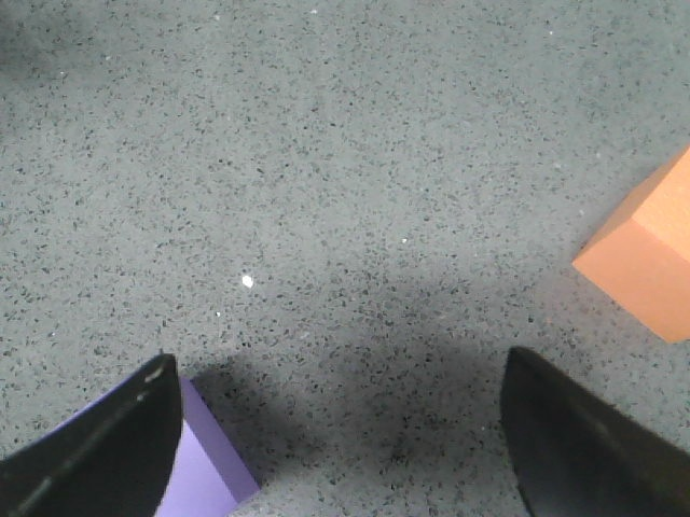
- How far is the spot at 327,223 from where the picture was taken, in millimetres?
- Roughly 282 millimetres from the viewpoint.
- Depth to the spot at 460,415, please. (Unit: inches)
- Depth: 9.9 inches.
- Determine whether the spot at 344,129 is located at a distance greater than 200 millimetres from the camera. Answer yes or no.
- yes
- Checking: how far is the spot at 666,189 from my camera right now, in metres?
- About 0.224 metres from the camera.
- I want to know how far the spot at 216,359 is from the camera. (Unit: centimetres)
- That's 25.6 centimetres.
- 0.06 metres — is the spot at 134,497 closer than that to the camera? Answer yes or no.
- no
